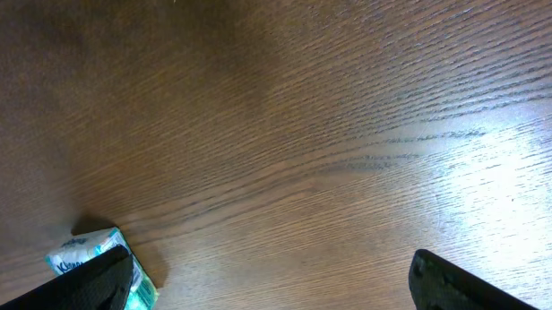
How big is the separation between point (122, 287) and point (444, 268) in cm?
9.4

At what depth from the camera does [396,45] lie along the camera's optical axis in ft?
0.472

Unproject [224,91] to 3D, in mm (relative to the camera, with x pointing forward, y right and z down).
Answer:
(164, -29, -36)

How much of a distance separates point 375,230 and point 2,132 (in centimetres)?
26.3

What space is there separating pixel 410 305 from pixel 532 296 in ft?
0.257

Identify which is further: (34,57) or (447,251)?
(447,251)

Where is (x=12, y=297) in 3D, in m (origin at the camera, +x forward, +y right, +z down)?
(0.278, -0.259, 0.140)

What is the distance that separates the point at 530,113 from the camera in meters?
0.150

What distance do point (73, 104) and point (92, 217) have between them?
0.090m

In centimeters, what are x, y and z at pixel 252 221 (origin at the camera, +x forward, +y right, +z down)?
(20.2, -1.7, 4.6)

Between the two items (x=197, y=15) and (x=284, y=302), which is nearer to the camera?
(x=197, y=15)

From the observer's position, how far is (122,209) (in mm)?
211

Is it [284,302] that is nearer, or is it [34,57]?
[34,57]

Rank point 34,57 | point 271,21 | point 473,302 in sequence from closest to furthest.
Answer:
point 473,302
point 271,21
point 34,57

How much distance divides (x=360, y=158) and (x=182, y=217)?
130 mm

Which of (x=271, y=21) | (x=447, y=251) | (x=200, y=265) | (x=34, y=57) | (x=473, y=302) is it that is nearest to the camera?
(x=473, y=302)

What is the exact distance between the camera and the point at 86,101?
0.581 feet

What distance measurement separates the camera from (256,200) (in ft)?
0.635

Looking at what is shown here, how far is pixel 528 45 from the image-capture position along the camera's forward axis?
13.8 centimetres

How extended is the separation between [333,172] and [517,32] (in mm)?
110

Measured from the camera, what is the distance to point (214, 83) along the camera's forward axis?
16.3 cm

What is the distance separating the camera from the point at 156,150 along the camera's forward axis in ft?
0.612

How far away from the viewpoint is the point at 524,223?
17.8 cm
